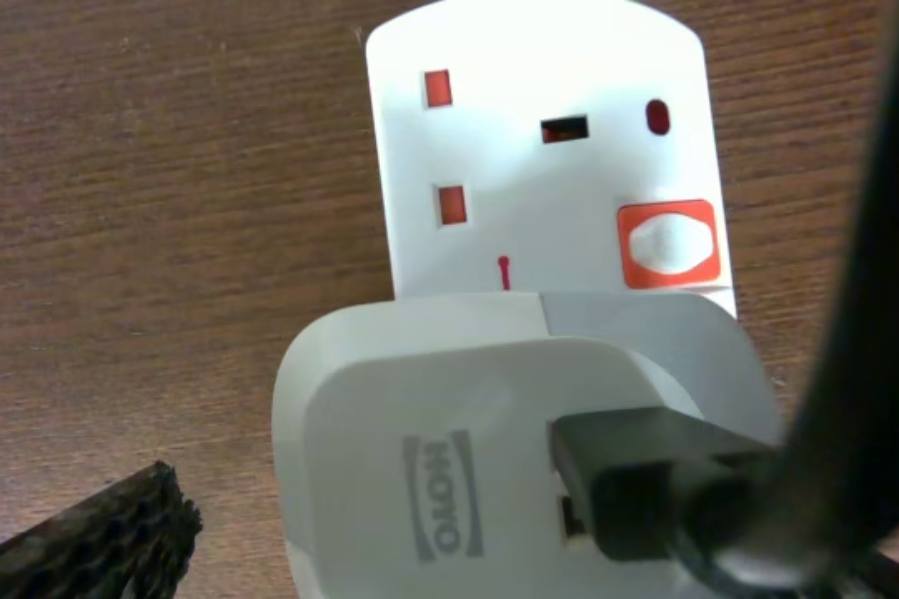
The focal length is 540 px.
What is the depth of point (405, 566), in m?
0.07
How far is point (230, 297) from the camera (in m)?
0.14
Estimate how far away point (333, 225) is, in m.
0.14
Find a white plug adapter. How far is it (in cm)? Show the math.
Location: (545, 127)
Opposite edges: (380, 157), (716, 157)
Size in pixels = 716 − 380 = 336 px
Actual size ≈ 6.8 cm
Distance from the camera = focal length × actual size ÷ size in pixels = 540 × 6.8 ÷ 336 = 10.9 cm
